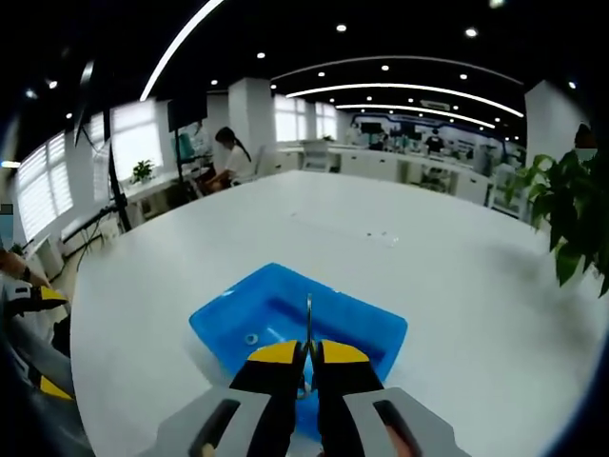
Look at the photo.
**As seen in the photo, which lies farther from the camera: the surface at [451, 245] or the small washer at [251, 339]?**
surface at [451, 245]

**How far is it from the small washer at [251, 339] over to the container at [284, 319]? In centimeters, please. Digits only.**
4.6

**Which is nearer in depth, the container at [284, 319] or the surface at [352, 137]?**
container at [284, 319]

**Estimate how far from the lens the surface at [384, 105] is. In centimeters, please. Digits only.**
449.6

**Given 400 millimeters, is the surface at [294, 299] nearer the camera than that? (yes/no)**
Yes

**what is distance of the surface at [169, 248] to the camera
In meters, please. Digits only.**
0.379

